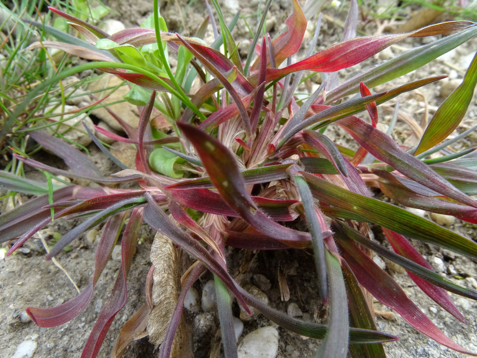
What's the camera depth reading for the green seedling leaf at (185, 156) in m?
0.12
